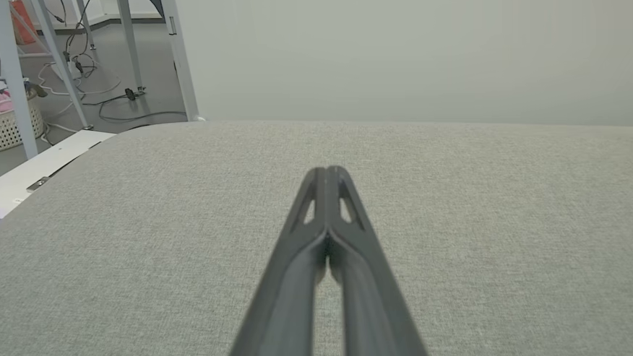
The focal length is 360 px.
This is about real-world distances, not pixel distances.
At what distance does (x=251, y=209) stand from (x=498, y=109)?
57.7 centimetres

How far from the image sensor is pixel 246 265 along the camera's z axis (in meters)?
0.27

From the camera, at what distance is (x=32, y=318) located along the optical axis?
9.57 inches

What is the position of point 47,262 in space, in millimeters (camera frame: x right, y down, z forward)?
(-220, 69, 286)

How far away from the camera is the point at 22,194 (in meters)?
0.70

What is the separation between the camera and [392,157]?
38.8 cm

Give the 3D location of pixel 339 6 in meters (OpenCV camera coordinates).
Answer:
(0.043, -0.309, 0.610)

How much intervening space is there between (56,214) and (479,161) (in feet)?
1.43

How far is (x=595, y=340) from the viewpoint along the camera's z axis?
0.719 feet

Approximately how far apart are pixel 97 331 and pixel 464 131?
0.43m

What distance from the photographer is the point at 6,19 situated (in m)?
0.85

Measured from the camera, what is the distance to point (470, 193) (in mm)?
331

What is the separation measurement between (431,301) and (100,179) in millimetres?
361

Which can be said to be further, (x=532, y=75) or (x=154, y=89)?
(x=154, y=89)

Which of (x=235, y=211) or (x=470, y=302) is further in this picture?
(x=235, y=211)

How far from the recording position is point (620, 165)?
0.37 meters

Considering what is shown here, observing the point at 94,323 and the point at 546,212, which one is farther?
the point at 546,212
